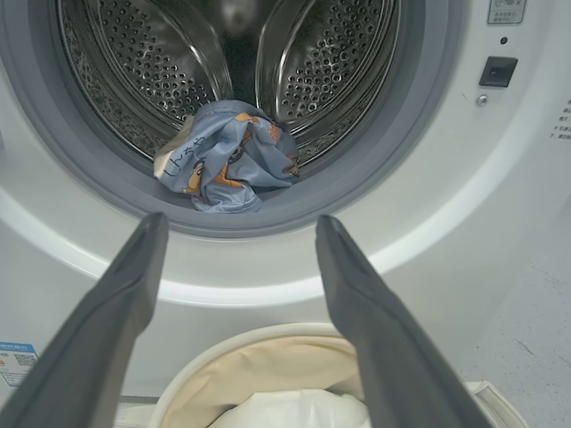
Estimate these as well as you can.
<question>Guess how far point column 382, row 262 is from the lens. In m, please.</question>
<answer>It's 0.379 meters away.</answer>
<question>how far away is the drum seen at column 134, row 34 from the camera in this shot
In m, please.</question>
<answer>About 0.560 meters.</answer>
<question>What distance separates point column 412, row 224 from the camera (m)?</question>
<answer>Approximately 0.362 meters.</answer>
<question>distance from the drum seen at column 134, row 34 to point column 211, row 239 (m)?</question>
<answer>It's about 0.403 meters.</answer>
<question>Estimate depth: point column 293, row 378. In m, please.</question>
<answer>It's about 0.452 meters away.</answer>
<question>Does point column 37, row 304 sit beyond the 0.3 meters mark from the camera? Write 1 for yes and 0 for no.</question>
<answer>1</answer>
